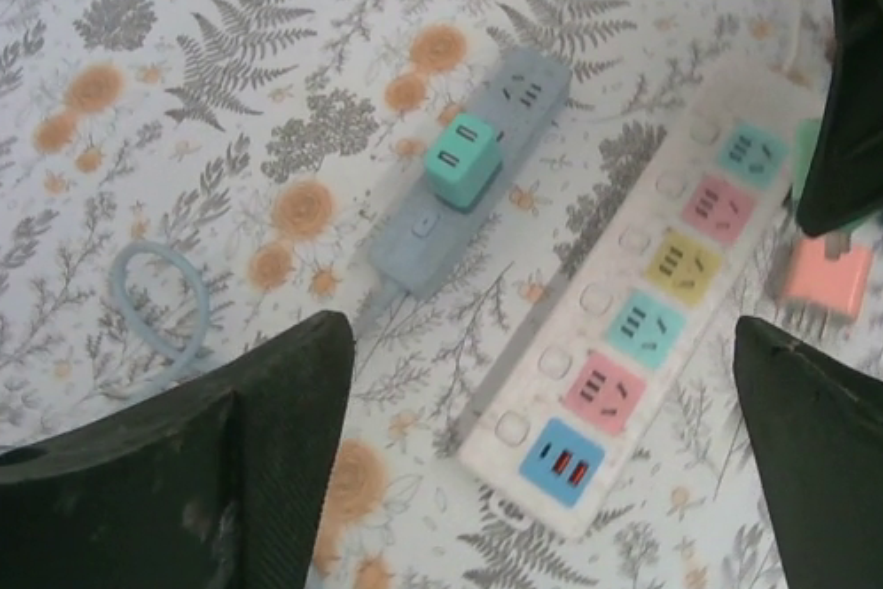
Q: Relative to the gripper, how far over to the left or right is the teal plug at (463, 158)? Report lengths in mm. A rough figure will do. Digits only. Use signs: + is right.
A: -42
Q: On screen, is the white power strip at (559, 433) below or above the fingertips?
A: below
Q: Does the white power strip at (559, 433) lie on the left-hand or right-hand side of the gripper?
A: right
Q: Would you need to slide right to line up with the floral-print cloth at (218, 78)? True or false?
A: false
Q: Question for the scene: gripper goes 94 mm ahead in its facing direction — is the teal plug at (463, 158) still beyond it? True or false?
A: true
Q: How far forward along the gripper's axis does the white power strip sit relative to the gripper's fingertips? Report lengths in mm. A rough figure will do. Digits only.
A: 77
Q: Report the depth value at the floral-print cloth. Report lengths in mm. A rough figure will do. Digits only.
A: 496
